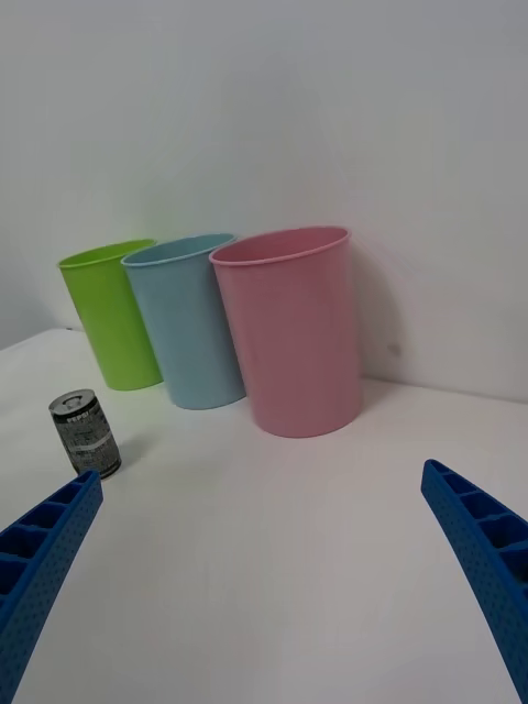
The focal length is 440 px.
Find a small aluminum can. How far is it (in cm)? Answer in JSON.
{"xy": [87, 432], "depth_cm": 49.5}
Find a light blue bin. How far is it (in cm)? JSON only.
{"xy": [188, 319], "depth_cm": 56.8}
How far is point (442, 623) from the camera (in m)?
0.298
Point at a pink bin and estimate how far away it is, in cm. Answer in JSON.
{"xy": [293, 327], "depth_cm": 46.1}
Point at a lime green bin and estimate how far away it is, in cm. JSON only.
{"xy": [109, 314], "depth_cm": 67.1}
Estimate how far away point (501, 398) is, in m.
0.521
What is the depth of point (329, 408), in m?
0.507
